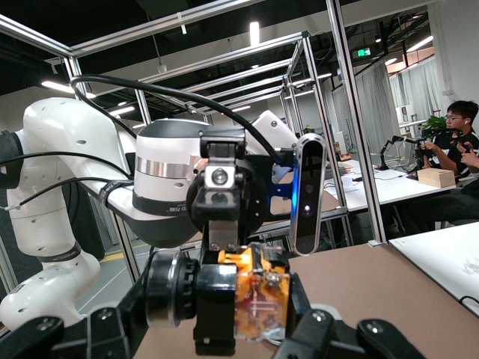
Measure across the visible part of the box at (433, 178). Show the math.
Physical size ≈ 25.7 cm
Opposite edges: (418, 178), (454, 178)
Size in pixels = 454 - 418 = 36 px
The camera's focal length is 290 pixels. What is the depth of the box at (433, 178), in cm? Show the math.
Distance from the camera = focal length * physical size / size in pixels = 290 * 25.7 / 36 = 207.0 cm
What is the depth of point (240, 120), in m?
0.256
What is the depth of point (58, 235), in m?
0.666
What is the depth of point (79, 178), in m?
0.422
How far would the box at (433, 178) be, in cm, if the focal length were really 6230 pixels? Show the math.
Distance from the camera = focal length * physical size / size in pixels = 6230 * 25.7 / 36 = 4447.5 cm
